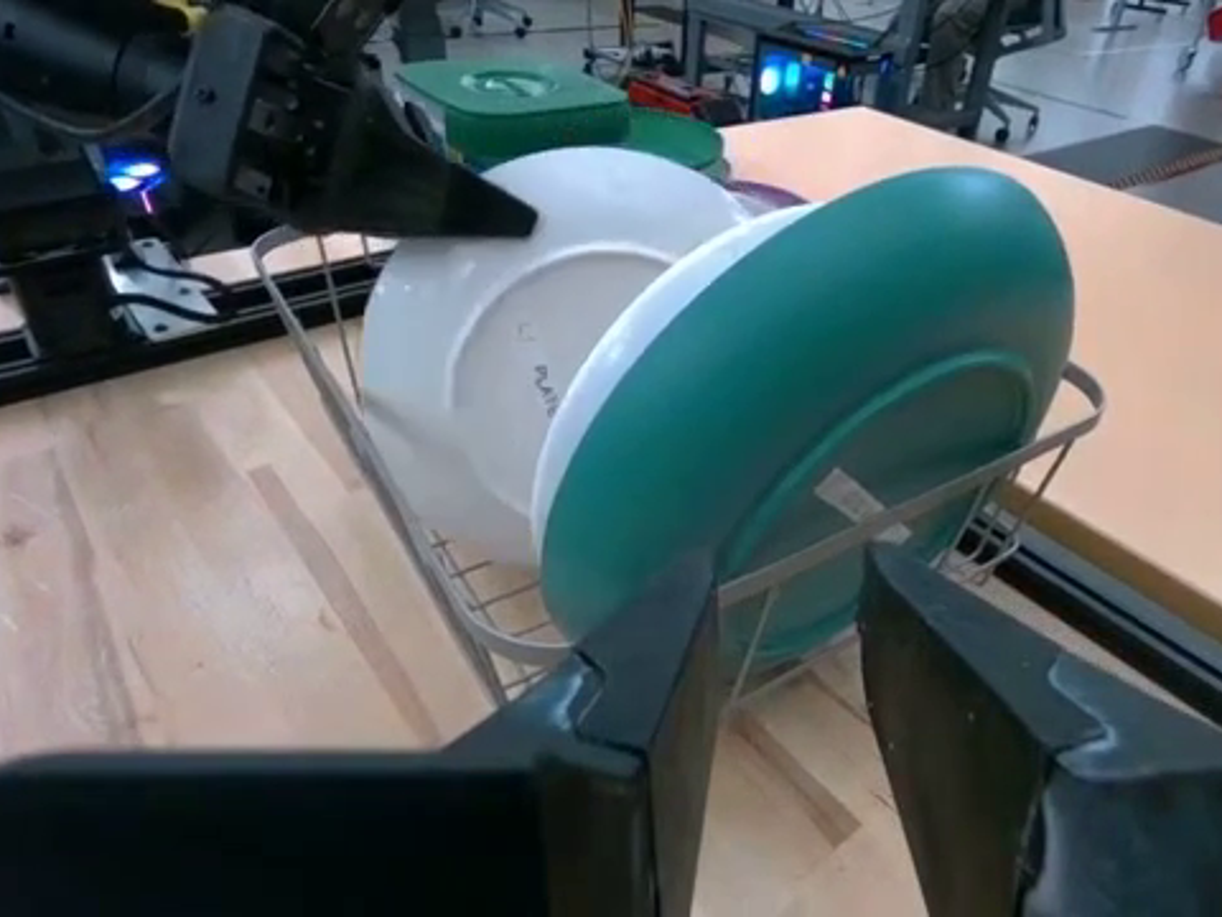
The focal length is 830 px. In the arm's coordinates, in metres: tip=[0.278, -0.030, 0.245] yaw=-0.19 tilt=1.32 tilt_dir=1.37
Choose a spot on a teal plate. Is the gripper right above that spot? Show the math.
Teal plate: pixel (849, 373)
Going straight down, the gripper lands: below the picture
Gap right in the picture ≈ 0.033 m
Gap up in the picture ≈ 0.139 m
Picture right, in the arm's axes = (cos(yaw), sin(yaw)) = (cos(-0.19), sin(-0.19)) = (0.982, -0.189)
Picture up, in the arm's axes = (-sin(yaw), cos(yaw)) = (0.189, 0.982)
Move = gap right × picture right + gap up × picture up = 0.033 × (0.982, -0.189) + 0.139 × (0.189, 0.982) = (0.059, 0.130) m
New position = tip + move = (0.278, -0.030) + (0.059, 0.130) = (0.337, 0.100) m
Distance to move = √(0.059² + 0.130²) = 0.143 m
Lined up (within 0.02 m)? 0.143 ≥ 0.02, so no
